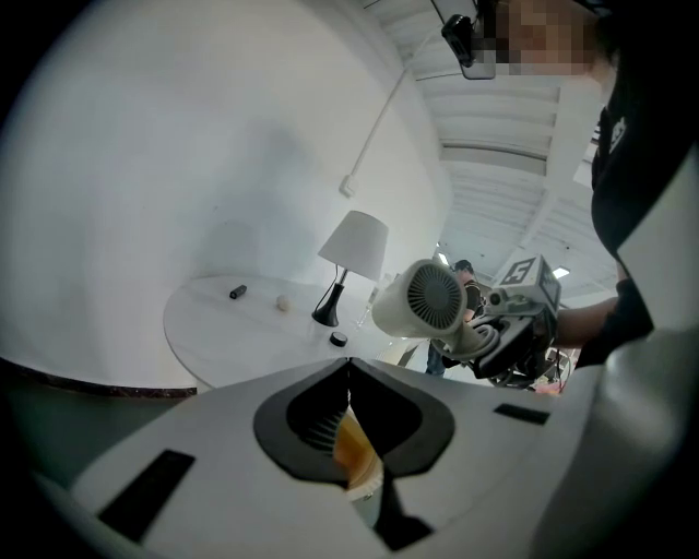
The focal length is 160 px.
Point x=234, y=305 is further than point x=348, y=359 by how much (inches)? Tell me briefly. Roughly 11.2 inches farther from the camera.
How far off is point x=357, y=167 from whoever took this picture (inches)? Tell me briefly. Close to 32.5 inches.
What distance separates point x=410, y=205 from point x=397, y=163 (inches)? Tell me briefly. 17.1 inches or so.
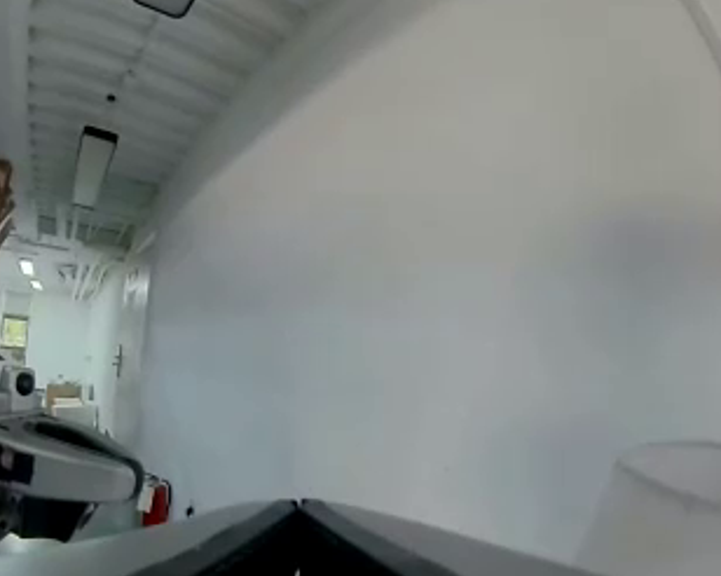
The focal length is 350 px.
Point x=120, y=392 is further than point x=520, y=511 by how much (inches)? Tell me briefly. Roughly 88.8 inches farther from the camera.
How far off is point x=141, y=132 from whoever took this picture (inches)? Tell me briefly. Close to 79.6 inches.
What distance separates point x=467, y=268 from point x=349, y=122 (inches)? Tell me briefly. 24.0 inches or so.
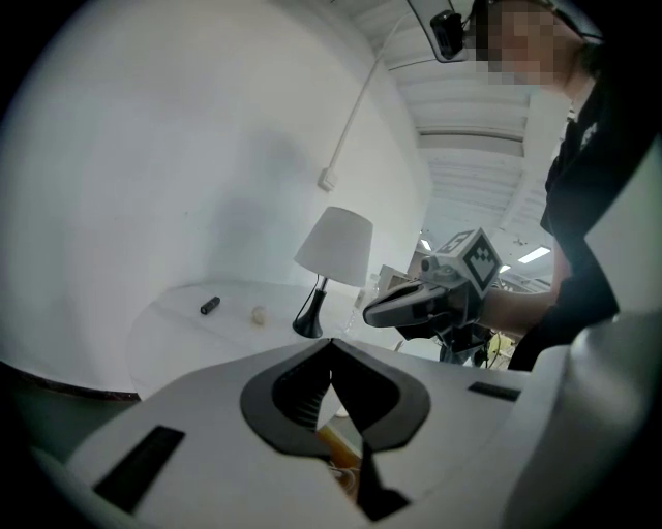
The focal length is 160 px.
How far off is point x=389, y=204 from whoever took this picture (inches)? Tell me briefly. Close to 51.2 inches.
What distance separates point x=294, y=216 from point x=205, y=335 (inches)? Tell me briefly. 23.3 inches or so.
